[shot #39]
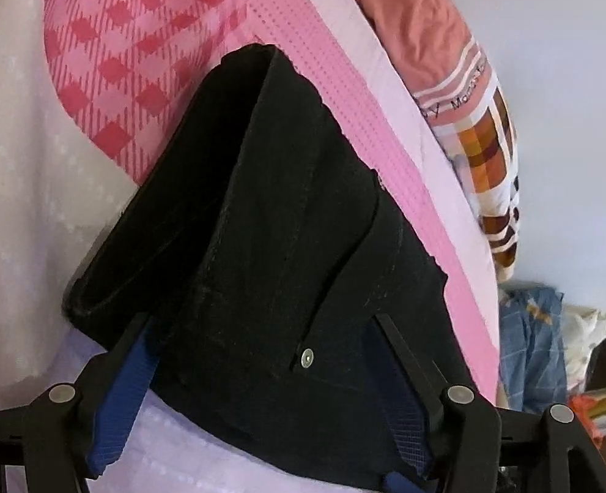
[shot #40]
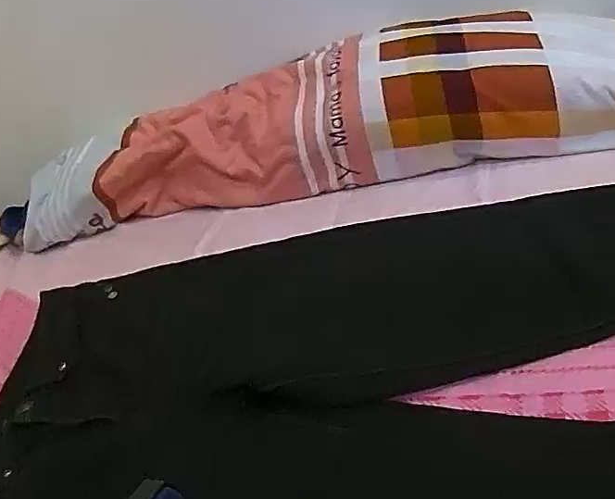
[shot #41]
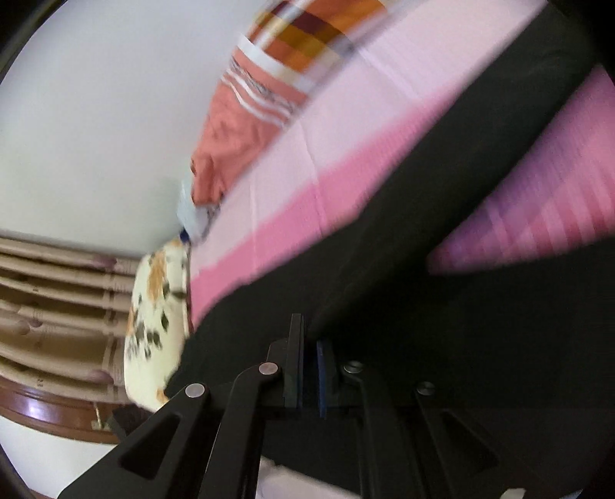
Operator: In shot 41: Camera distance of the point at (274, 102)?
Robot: Around 306 millimeters.
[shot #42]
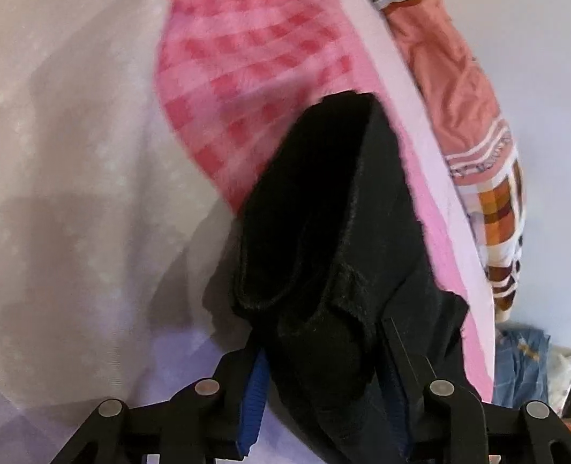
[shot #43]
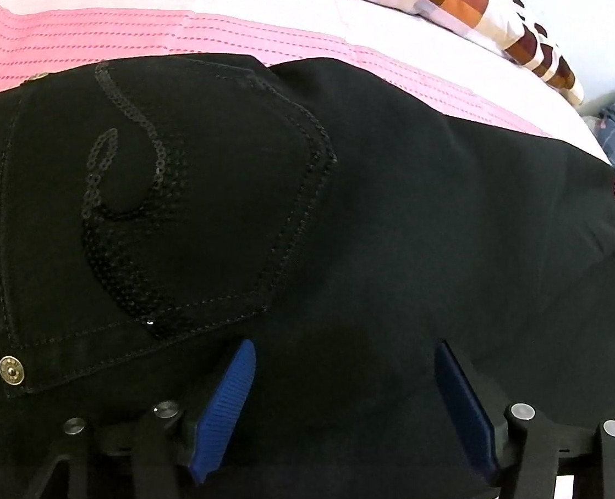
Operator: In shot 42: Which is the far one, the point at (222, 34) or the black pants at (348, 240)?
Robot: The point at (222, 34).
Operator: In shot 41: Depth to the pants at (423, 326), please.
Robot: Around 146 millimeters.
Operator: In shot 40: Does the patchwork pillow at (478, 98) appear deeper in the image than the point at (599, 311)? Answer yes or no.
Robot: Yes.
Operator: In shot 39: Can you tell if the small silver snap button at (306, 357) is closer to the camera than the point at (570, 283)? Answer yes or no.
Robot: Yes.
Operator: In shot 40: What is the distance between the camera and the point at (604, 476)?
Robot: Around 254 millimeters.
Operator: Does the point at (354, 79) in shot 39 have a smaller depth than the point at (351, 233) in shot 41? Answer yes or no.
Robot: No.
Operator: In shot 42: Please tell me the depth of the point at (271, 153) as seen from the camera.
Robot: Around 165 millimeters.
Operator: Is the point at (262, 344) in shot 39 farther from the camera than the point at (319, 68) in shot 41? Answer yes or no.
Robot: No.
